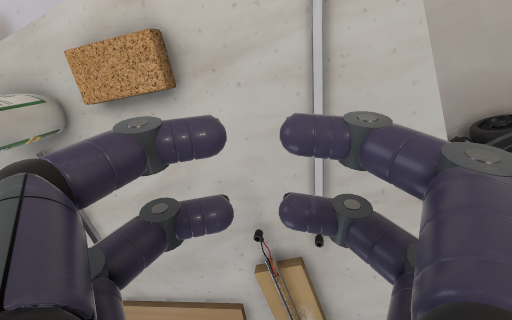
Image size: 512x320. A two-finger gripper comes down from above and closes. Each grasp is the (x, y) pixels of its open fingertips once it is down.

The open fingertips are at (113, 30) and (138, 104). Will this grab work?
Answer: Yes

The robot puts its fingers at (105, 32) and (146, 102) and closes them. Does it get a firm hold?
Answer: Yes

